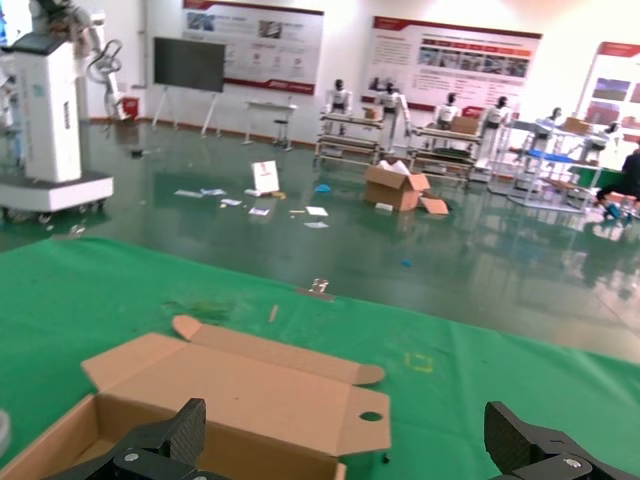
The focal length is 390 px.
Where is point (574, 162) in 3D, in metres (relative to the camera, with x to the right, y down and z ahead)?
(3.765, -1.195, 5.790)

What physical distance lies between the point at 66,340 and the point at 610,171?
22.867 ft

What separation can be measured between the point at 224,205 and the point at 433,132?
4.197 metres

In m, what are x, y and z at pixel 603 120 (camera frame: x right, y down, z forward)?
(4.651, -2.019, 6.405)

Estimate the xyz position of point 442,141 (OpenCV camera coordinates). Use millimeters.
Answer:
(2111, -1774, 6863)

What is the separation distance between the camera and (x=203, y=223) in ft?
10.915

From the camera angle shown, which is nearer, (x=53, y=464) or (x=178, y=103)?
(x=53, y=464)

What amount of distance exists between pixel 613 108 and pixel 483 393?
7753 millimetres

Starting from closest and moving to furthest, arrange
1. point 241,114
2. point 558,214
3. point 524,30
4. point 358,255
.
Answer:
point 358,255 → point 558,214 → point 524,30 → point 241,114

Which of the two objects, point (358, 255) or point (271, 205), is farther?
point (271, 205)

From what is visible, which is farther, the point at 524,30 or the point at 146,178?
the point at 524,30

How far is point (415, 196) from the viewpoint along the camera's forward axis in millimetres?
4374

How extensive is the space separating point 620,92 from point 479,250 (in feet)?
15.765

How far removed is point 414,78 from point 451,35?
88.8 cm

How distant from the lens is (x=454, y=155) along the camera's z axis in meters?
6.613

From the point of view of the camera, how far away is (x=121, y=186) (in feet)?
12.887

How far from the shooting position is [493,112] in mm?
6504

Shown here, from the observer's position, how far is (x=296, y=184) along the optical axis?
5.026 meters

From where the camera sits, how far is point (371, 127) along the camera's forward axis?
658.6 cm

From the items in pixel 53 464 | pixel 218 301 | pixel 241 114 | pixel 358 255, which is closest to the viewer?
pixel 53 464

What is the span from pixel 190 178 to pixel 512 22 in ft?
18.891

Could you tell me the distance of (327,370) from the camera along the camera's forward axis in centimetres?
52.5

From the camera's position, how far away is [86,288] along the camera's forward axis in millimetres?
639
